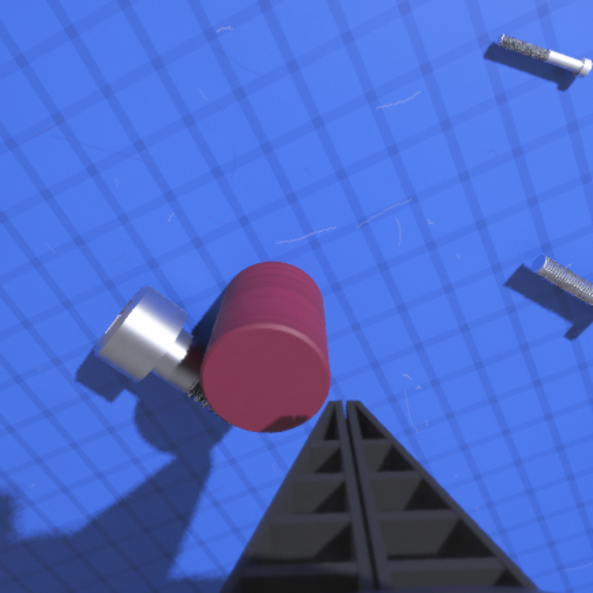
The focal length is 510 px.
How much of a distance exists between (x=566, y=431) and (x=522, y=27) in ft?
0.440

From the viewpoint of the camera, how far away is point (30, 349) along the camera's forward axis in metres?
0.167

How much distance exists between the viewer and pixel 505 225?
5.82 inches

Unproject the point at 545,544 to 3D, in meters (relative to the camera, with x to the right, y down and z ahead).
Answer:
(0.100, 0.099, 0.204)

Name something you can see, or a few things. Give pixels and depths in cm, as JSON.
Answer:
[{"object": "cylinder", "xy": [267, 351], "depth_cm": 11.9}, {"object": "bolt", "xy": [154, 344], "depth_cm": 13.9}]

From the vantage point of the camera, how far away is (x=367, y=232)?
0.149 m

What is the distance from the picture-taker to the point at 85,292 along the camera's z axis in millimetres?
158

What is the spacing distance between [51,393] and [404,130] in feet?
0.466

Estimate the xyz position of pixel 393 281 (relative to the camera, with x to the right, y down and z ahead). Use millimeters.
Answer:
(30, -5, 156)

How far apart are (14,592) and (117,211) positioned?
0.577 ft

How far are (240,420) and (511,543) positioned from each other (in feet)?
0.470

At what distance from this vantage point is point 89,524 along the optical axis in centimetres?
20.0

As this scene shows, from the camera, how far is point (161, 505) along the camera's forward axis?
7.71 inches

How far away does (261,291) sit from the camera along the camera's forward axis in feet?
0.437

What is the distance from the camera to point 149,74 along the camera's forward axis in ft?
0.430
